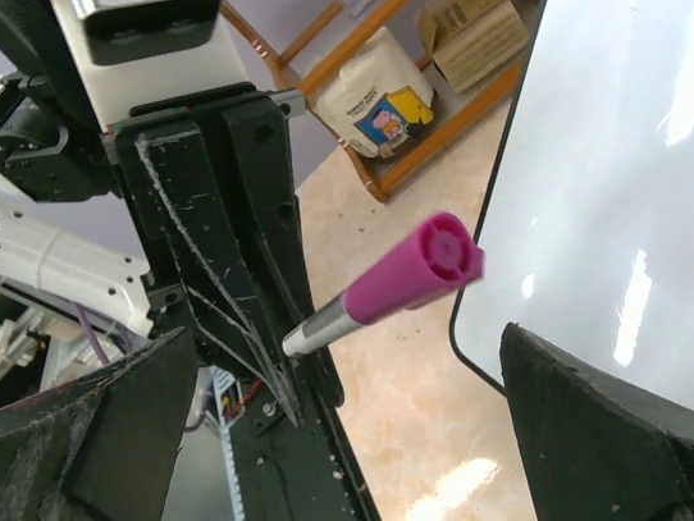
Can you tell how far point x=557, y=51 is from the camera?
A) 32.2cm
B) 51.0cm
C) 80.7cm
A
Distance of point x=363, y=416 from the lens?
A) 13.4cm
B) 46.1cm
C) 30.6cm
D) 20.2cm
B
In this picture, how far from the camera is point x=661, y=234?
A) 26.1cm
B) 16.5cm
A
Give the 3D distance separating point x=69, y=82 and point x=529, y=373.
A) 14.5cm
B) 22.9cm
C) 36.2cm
B
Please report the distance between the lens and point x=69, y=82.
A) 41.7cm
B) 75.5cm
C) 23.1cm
C
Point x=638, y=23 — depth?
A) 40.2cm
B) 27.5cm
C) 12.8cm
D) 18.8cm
B
